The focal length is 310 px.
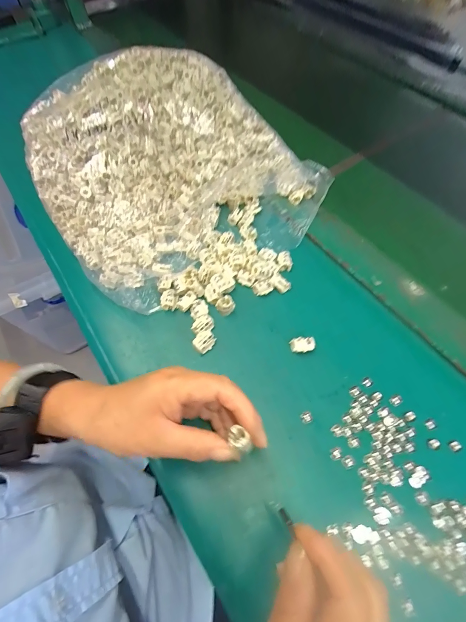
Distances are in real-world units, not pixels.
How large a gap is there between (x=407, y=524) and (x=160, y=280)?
333 millimetres

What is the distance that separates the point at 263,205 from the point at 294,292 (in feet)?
0.50

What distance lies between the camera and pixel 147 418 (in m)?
0.21

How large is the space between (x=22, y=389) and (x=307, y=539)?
24.4 centimetres

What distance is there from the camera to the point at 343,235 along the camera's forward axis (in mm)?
432

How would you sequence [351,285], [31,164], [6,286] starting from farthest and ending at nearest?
[6,286] > [31,164] > [351,285]

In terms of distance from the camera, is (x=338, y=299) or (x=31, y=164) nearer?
(x=338, y=299)

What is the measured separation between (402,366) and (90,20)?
3.498 feet

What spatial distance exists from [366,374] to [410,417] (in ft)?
0.18

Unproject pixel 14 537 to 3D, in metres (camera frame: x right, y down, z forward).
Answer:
(-0.140, 0.145, 0.199)

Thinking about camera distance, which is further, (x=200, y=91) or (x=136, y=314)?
(x=200, y=91)

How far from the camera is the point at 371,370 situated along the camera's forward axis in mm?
326

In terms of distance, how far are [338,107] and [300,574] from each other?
1149 mm

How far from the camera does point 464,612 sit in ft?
0.75

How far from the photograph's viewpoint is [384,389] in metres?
0.32

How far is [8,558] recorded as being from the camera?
189mm

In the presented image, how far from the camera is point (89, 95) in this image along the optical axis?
457 mm

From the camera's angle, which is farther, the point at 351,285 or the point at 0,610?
the point at 351,285

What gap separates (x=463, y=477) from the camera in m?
0.28

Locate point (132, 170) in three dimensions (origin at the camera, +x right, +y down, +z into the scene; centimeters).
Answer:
(-14.0, -19.6, 43.3)

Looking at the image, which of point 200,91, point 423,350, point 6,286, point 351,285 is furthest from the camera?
point 6,286

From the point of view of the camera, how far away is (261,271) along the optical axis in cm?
36.7

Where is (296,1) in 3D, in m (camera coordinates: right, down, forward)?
(0.186, -0.897, 0.901)
